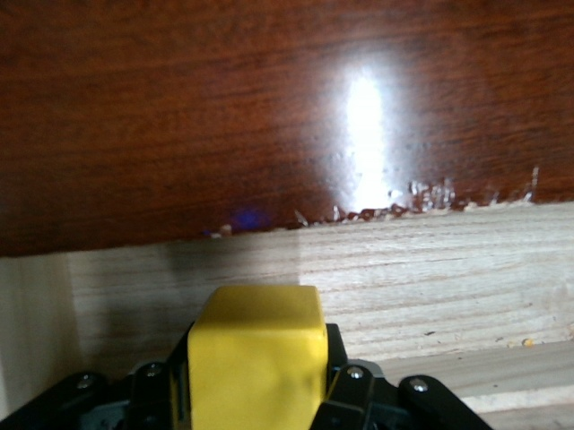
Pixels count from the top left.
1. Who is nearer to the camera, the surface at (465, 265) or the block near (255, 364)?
The block near (255, 364).
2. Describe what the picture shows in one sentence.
A yellow block sits between black gripper fingers over pale wood, next to a glossy reddish-brown wooden panel with a chipped edge.
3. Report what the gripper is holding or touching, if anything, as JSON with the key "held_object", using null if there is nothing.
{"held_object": "yellow block"}
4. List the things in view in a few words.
yellow block, black gripper fingers, glossy reddish-brown wood panel, pale wood surface
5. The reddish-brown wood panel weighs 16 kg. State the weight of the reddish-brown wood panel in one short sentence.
The reddish-brown wood panel weighs 16 kg.
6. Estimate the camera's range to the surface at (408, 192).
Roughly 99 millimeters.
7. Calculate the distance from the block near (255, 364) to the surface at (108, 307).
Roughly 105 millimeters.
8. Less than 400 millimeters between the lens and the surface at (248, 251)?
Yes.
